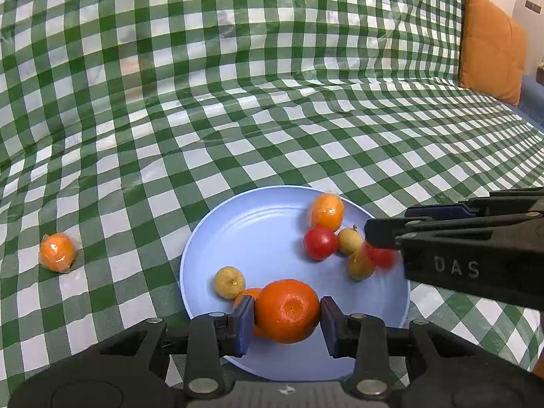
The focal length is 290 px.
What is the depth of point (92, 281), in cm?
23.0
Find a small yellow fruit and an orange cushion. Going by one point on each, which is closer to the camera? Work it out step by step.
Small yellow fruit: pixel (229, 282), depth ≈ 22.5 cm
Orange cushion: pixel (492, 59), depth ≈ 71.8 cm
Compare the depths: 22.5 < 71.8
Closer to the camera: small yellow fruit
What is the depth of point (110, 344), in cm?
7.1
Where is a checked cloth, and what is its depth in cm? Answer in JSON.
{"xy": [144, 100], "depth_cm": 42.6}
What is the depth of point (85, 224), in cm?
26.6
